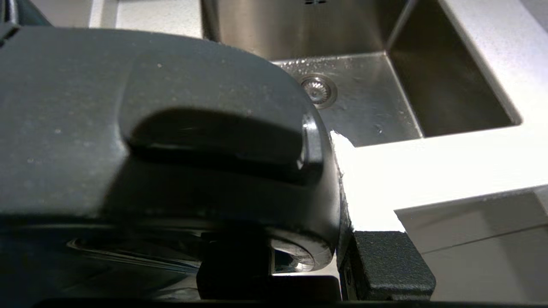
camera-to-surface at (516, 115) distance - 18 inches.
the surface at (435, 75) depth value - 25 inches.
the surface at (395, 80) depth beyond the surface at (525, 99) - 12 inches.
